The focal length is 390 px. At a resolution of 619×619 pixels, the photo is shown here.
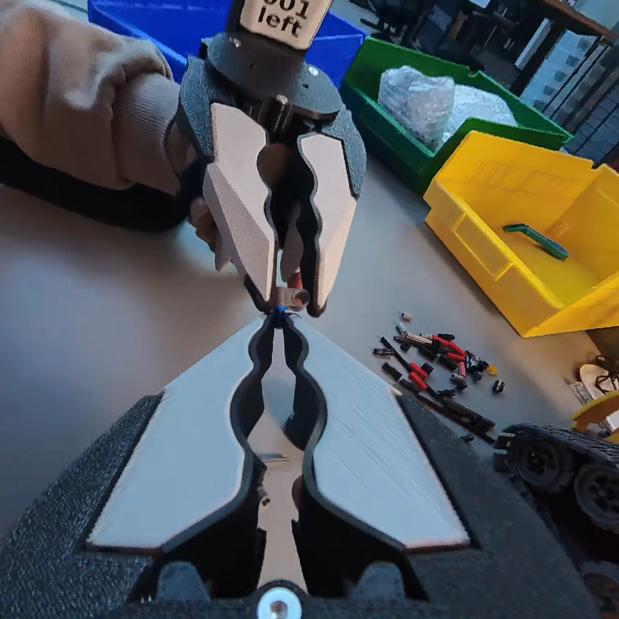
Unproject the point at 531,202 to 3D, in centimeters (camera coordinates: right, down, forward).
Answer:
(29.8, -13.8, 57.6)

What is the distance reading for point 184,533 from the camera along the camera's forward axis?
0.059m

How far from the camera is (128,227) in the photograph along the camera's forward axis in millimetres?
301

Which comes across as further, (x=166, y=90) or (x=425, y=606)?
(x=166, y=90)

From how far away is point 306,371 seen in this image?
0.103 m

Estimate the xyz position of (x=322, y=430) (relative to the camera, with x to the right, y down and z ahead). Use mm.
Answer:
(3, 29, 90)

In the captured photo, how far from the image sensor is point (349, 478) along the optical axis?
7.2cm

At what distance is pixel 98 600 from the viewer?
0.162ft

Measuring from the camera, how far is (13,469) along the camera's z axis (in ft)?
0.530

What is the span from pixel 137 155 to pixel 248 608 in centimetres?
29.0

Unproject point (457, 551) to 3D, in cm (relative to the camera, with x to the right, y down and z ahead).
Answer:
(2.4, 3.9, 6.0)

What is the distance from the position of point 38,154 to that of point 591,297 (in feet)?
1.466

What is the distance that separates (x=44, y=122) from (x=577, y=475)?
1.310 ft

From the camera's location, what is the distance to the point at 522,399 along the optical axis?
337mm

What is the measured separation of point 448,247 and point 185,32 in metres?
0.450

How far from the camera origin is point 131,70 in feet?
0.879

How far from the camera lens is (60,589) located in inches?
1.98

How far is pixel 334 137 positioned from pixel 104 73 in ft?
0.525

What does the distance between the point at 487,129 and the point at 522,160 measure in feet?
0.190
